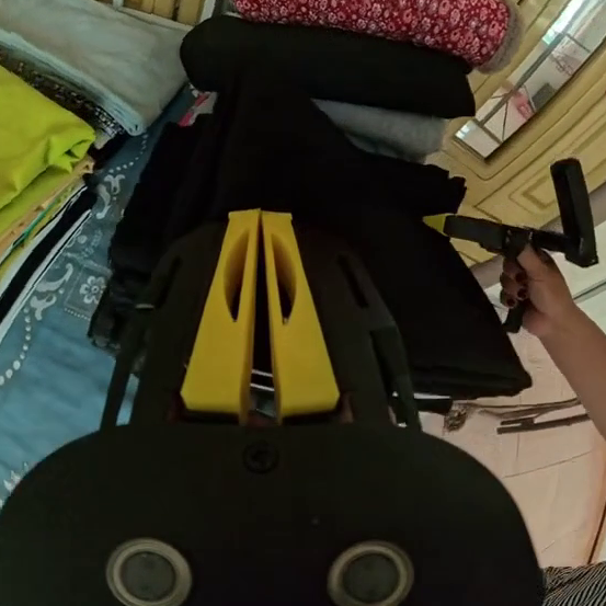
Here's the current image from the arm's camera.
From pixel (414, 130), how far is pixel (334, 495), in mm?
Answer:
approx. 598 mm
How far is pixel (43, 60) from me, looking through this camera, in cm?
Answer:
approx. 30.8 cm
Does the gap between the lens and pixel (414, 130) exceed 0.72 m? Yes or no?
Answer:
no
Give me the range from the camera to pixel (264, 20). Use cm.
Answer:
approx. 38.7 cm
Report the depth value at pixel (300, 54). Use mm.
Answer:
approx. 398 mm
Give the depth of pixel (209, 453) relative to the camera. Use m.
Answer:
approx. 0.054 m
